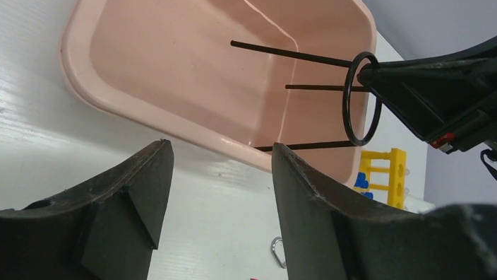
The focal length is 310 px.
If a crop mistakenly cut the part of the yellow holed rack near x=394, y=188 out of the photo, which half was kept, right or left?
left

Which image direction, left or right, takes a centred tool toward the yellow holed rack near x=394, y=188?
right

